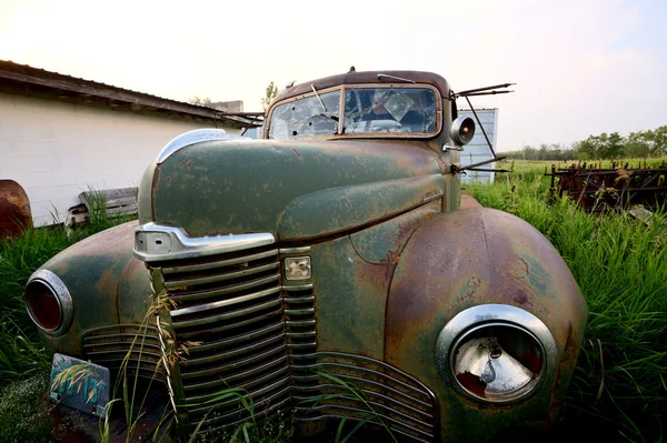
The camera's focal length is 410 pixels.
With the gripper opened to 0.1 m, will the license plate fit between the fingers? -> no
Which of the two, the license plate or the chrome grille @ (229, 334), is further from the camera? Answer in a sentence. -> The license plate, it's more distant.
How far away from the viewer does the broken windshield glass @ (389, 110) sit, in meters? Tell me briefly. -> Depth: 2.34 m.
